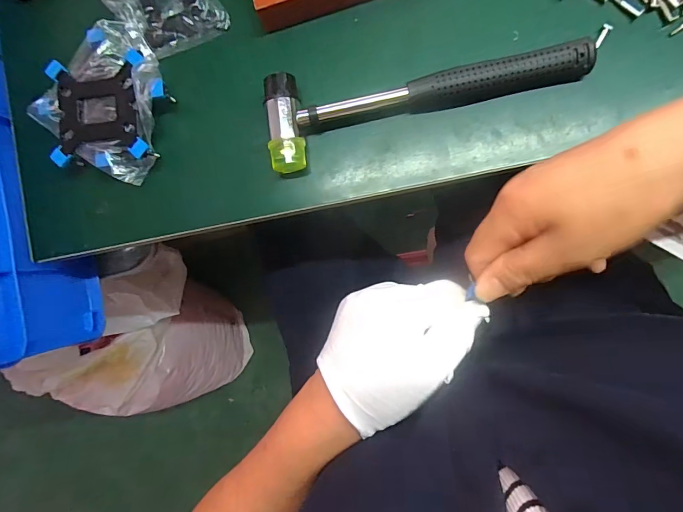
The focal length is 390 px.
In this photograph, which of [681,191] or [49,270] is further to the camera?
[49,270]

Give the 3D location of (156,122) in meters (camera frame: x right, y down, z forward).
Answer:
(-0.163, -0.118, 0.339)

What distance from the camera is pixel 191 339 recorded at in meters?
0.868

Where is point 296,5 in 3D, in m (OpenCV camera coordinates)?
(-0.035, -0.195, 0.302)

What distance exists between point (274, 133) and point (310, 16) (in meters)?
0.099

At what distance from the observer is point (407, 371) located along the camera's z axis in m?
0.246

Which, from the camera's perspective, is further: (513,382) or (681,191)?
(513,382)

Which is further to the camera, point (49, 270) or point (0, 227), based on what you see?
point (49, 270)

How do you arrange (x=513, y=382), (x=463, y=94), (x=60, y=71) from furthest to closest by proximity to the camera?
1. (x=60, y=71)
2. (x=463, y=94)
3. (x=513, y=382)

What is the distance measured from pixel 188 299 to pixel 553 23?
87.1cm

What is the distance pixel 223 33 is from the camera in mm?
335

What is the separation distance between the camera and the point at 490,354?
0.240 metres

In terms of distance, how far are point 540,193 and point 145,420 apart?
1.287m

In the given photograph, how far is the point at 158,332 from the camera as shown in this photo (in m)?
0.789

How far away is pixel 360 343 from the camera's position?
0.861 feet

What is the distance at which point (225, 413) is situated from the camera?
1.115 meters

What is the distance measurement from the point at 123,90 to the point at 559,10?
0.349 m

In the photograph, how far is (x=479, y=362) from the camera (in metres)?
0.238

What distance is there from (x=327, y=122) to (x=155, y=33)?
6.94 inches

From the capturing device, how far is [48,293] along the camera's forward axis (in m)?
0.370

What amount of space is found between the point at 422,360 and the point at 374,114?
18.9 centimetres

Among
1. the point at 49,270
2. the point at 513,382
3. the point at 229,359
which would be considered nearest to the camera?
the point at 513,382

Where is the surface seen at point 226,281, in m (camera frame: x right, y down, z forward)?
(-0.320, 0.071, 1.070)
